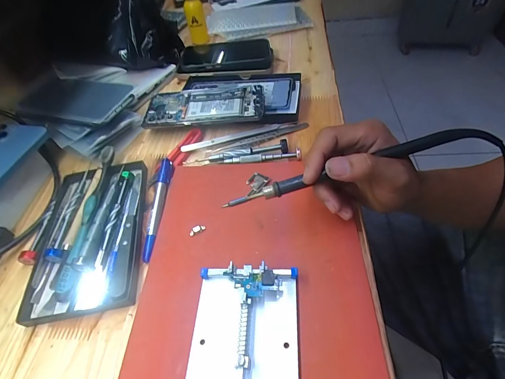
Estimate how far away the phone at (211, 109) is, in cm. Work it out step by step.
Edge pixels: (145, 112), (265, 103)
Physical span across the line of sight ~ 16.5 cm
Span in pixels = sqrt((265 - 145)**2 + (112 - 103)**2) = 120 px
Focal length ~ 300 px
Depth = focal length * physical span / span in pixels = 300 * 16.5 / 120 = 41.2 cm
